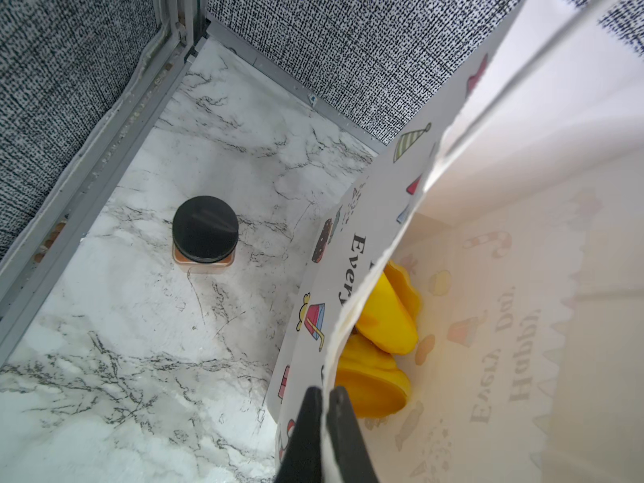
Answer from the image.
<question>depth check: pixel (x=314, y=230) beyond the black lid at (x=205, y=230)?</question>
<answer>Yes.</answer>
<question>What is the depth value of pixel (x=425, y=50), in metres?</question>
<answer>Estimated at 0.312 m.</answer>
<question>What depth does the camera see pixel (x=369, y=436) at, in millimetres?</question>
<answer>The camera is 221 mm from pixel (x=369, y=436).</answer>
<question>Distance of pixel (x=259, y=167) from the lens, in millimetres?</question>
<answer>I'd say 315 mm.</answer>
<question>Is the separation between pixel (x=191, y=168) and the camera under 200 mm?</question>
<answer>No.</answer>
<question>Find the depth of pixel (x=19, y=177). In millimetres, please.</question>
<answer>Roughly 241 mm from the viewpoint.</answer>
